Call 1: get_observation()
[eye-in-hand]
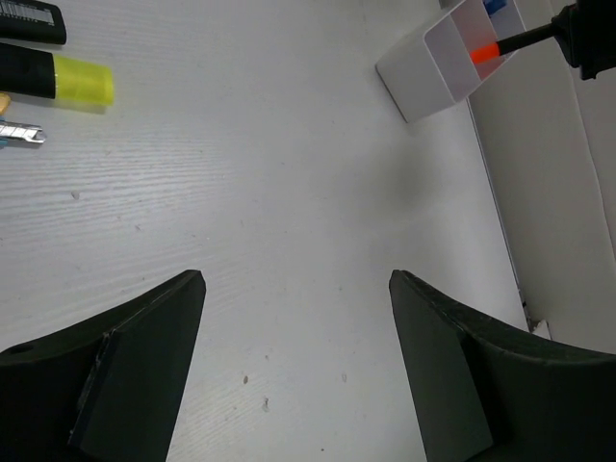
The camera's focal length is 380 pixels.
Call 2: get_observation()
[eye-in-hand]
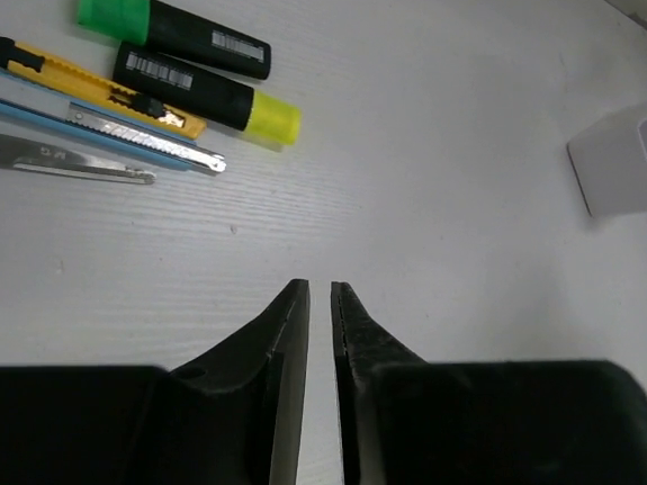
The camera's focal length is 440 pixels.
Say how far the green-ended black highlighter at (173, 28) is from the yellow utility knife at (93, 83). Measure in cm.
5.1 cm.
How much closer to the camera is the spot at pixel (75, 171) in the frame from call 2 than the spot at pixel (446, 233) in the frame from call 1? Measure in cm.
31.5 cm.
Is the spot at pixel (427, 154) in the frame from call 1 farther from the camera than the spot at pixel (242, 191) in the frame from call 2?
Yes.
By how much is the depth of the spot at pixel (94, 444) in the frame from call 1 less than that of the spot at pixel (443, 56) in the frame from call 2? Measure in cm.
29.9 cm.
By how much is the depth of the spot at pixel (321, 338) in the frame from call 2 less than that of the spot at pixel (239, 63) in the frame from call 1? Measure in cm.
4.9 cm.
